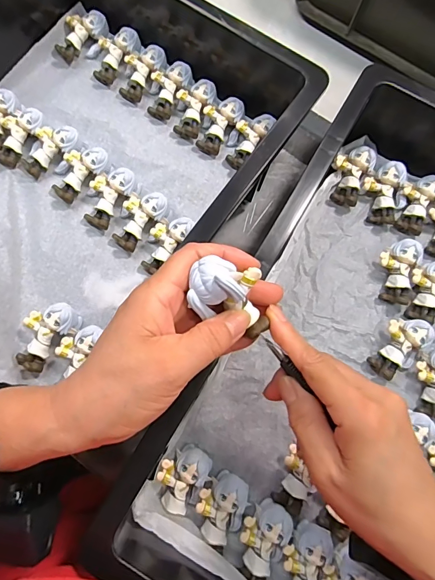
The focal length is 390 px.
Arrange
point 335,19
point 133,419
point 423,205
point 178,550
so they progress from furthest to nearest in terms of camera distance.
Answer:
point 335,19 > point 423,205 > point 178,550 > point 133,419

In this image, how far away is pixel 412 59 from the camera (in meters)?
0.444

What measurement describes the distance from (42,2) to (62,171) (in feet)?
0.647

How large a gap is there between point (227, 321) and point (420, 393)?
248 millimetres

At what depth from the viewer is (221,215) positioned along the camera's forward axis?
0.297 metres

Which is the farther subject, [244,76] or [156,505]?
[244,76]

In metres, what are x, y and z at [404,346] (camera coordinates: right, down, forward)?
(0.170, 0.051, 0.355)

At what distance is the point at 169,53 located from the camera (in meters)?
0.399

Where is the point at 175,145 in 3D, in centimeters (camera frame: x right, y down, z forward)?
(-4.4, -15.2, 40.1)

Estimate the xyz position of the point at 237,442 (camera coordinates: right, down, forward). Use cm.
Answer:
(1.7, 13.5, 34.6)

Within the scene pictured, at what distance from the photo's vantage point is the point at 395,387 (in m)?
0.367

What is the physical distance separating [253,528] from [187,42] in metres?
0.471

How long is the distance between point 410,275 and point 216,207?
0.679 ft

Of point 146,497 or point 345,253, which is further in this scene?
point 345,253

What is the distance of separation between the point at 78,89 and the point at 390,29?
1.158 ft

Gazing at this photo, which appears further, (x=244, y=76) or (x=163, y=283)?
(x=244, y=76)

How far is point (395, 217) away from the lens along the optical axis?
39.8 cm

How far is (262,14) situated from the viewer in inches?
17.85

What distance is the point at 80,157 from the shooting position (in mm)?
373

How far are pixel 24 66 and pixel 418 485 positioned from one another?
0.500 meters

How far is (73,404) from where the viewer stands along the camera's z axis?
0.189m

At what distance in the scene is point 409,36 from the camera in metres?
0.428

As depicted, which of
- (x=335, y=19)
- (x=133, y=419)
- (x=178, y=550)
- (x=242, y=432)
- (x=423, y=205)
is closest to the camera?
(x=133, y=419)
